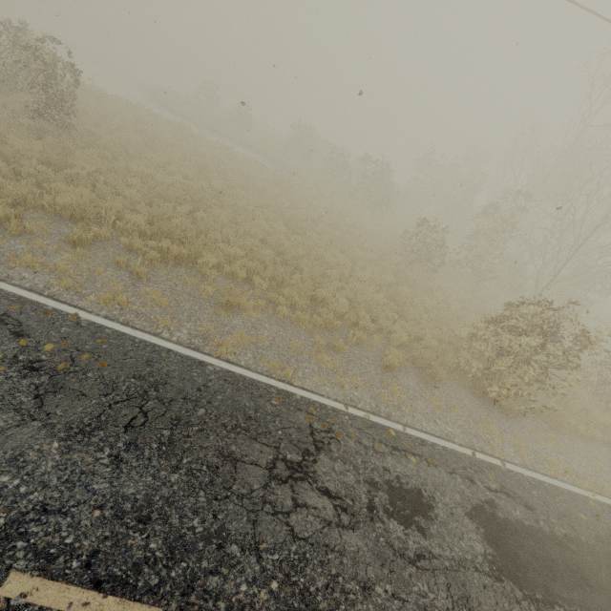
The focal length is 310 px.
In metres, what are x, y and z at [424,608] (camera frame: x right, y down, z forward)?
(1.58, 4.02, 4.05)

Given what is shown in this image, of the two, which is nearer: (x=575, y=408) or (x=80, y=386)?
(x=80, y=386)

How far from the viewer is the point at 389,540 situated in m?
4.58

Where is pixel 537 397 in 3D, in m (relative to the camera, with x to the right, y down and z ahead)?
(7.96, 3.17, 10.50)

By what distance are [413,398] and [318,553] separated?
4.67 metres

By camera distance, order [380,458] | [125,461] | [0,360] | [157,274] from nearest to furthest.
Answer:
1. [125,461]
2. [0,360]
3. [380,458]
4. [157,274]

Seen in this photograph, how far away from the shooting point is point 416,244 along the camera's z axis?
15.6 meters

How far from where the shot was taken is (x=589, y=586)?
17.2 feet

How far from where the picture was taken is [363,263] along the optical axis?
13.8 metres

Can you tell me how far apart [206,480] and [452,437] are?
5.70 m

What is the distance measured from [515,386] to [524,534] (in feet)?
11.3

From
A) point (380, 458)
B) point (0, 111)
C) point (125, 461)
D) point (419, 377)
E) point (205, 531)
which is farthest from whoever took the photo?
point (0, 111)

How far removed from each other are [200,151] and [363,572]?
19831 mm

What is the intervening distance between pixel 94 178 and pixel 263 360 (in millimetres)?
9421

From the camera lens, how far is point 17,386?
14.2 ft

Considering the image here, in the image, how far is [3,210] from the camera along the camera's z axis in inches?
276

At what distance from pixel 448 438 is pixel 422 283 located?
8.13 meters

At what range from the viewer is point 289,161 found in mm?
26500

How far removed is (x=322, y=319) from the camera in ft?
28.8

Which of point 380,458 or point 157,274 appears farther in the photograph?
point 157,274

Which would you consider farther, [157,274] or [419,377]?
[419,377]

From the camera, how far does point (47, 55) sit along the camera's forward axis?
36.6 feet

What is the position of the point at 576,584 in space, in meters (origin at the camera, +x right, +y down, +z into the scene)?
(4.59, 4.73, 5.18)
